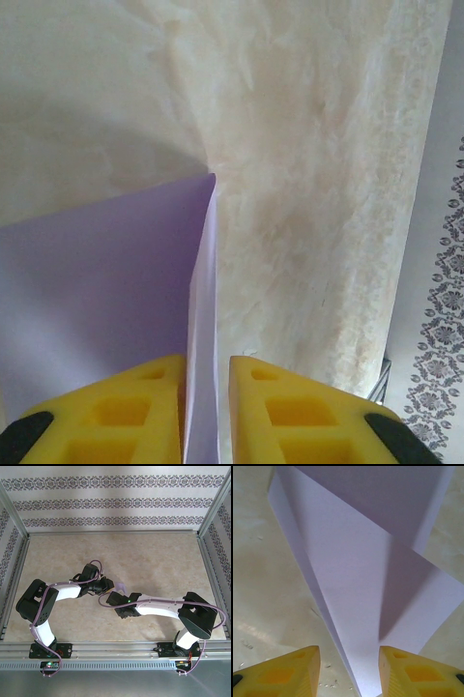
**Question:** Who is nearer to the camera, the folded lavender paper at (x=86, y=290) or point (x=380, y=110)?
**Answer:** Pretty sure it's the folded lavender paper at (x=86, y=290).

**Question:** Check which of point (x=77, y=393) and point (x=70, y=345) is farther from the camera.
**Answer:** Point (x=70, y=345) is farther.

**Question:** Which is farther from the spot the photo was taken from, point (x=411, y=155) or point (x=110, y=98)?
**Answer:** It would be point (x=411, y=155).

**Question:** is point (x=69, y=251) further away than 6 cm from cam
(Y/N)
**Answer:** Y

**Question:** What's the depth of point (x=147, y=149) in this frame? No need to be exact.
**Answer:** Roughly 13 cm.

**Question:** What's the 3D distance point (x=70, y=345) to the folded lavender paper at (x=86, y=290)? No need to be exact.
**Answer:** About 2 cm.

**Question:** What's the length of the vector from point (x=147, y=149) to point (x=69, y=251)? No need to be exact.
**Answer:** Estimated: 4 cm.

